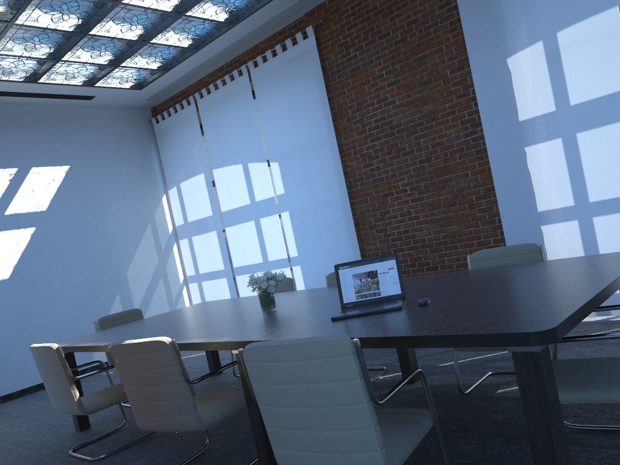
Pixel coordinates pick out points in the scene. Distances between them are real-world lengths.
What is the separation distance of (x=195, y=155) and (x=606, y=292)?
23.3 ft

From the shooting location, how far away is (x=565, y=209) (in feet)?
16.1

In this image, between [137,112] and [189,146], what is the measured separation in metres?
1.29

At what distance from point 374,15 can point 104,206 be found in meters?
4.97

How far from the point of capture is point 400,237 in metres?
6.24

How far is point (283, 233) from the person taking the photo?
821 cm

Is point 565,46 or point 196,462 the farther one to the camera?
point 565,46

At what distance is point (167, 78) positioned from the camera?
7883 millimetres

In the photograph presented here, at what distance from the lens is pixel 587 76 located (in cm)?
461

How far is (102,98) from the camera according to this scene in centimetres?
815

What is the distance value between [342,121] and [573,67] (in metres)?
2.65

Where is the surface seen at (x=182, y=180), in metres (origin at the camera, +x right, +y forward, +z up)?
(-2.09, 8.78, 1.20)

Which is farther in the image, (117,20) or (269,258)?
(269,258)

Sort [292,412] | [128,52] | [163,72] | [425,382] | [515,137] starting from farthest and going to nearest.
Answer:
[163,72]
[128,52]
[515,137]
[425,382]
[292,412]

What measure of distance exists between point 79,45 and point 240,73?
7.20 feet

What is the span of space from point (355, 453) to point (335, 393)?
0.25 meters

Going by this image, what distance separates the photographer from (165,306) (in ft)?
29.2

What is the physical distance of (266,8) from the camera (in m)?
6.28

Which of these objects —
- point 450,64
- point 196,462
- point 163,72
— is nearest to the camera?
point 196,462

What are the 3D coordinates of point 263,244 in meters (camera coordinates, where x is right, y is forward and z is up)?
(-0.68, 7.73, 0.14)

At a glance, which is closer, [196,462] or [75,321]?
[196,462]

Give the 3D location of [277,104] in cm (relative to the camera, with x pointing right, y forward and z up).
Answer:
(-44, 709, 198)

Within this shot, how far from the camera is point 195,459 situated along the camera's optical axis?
3562mm
